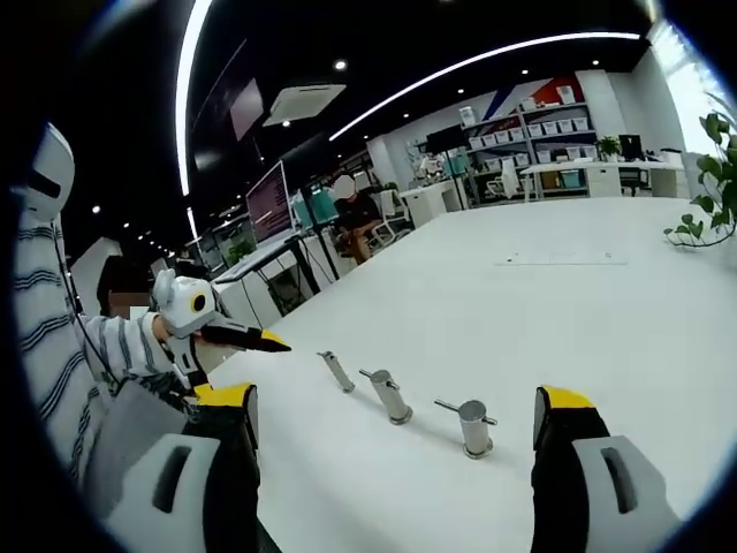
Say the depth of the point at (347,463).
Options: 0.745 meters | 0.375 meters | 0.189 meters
0.189 meters
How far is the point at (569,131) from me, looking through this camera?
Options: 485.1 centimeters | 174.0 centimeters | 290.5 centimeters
290.5 centimeters
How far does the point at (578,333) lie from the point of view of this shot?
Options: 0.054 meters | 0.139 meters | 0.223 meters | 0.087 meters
0.223 meters
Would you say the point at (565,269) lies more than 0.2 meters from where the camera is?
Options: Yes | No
Yes
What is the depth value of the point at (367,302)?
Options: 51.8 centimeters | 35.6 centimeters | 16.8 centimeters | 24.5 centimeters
51.8 centimeters
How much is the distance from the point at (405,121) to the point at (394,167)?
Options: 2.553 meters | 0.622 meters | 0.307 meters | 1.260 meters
1.260 meters
